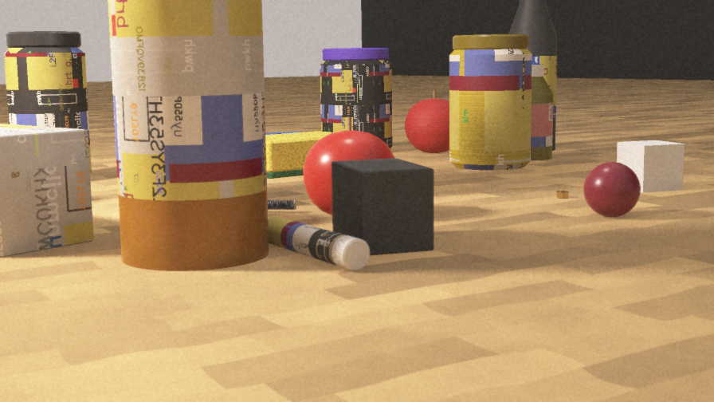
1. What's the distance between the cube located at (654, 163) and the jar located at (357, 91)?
Straight line: 17.0 inches.
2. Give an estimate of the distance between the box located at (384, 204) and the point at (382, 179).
Approximately 0.6 inches.
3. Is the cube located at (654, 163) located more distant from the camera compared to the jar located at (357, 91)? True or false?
False.
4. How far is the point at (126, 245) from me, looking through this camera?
Roughly 21.8 inches from the viewpoint.
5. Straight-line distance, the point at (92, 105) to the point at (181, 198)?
Roughly 82.2 inches.
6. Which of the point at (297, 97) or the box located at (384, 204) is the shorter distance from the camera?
I'd say the box located at (384, 204).
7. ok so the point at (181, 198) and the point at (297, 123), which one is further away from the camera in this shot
The point at (297, 123) is further away.
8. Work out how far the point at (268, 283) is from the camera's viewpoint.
Maybe 19.9 inches.
